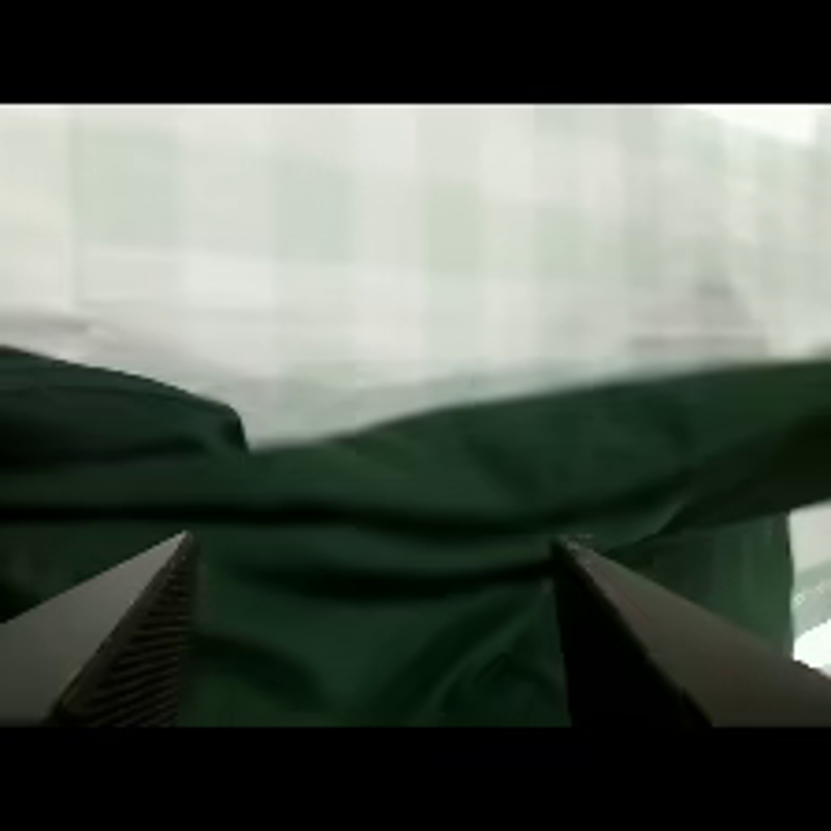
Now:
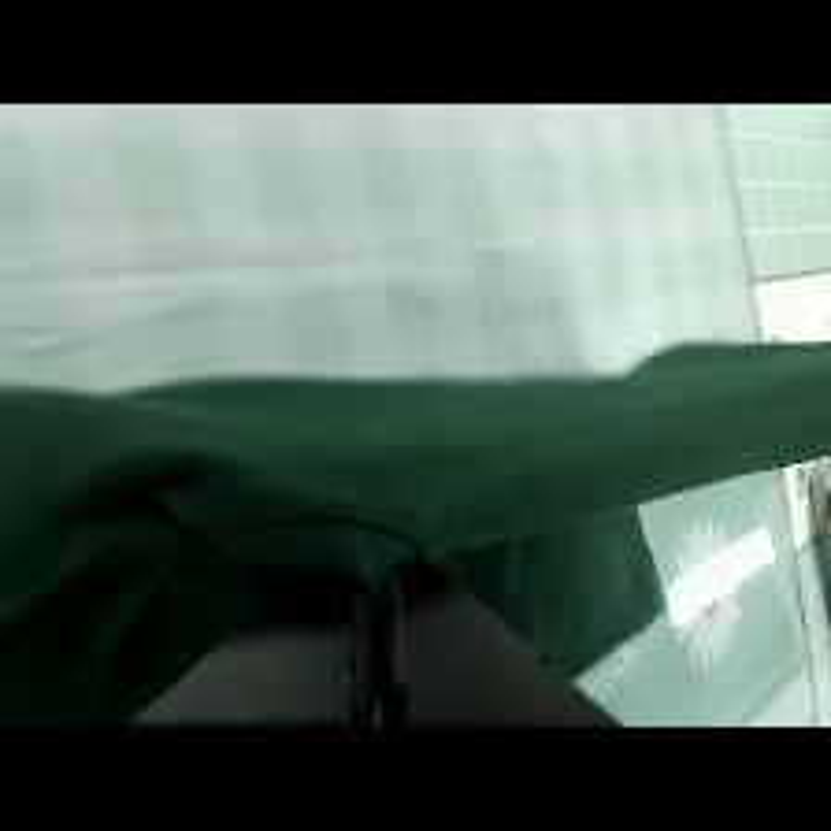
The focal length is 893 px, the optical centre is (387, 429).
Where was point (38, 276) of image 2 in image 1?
[150, 291]
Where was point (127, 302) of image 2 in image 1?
[250, 336]
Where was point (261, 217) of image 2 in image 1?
[413, 252]
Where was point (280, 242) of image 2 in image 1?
[429, 285]
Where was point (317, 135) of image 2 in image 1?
[485, 165]
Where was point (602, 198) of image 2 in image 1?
[772, 278]
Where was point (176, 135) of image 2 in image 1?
[331, 142]
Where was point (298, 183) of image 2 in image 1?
[458, 218]
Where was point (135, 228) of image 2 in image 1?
[270, 247]
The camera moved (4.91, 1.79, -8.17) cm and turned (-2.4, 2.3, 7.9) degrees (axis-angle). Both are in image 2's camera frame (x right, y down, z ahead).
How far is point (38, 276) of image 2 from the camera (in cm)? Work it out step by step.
Match in image 1: (150, 291)
Lens distortion: small
With the camera's turn undone = (150, 291) rotated by (2.4, -2.3, -7.9) degrees = (90, 288)
Shift in x = 90 − 38 = 52 px
Pixels from centre = 90 − 387 = -297 px
Depth = (focal length × move right − pixels from centre × move ahead) / shift = (893 × 4.91 − (-297) × (-8.17)) / 52 = (4384.63 − 2426.49) / 52 = 1958.14 / 52 = 37.7 cm
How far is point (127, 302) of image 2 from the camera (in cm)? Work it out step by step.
Match in image 1: (250, 336)
Lens distortion: small
With the camera's turn undone = (250, 336) rotated by (2.4, -2.3, -7.9) degrees = (198, 320)
Shift in x = 198 − 127 = 71 px
Pixels from centre = 198 − 387 = -189 px
Depth = (focal length × move right − pixels from centre × move ahead) / shift = (893 × 4.91 − (-189) × (-8.17)) / 71 = (4384.63 − 1544.13) / 71 = 2840.5 / 71 = 40.0 cm
